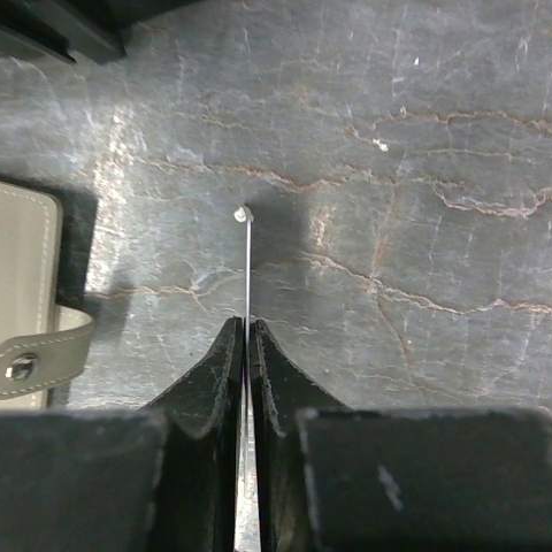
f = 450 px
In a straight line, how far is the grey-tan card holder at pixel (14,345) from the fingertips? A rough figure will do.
Approx. 7 cm.

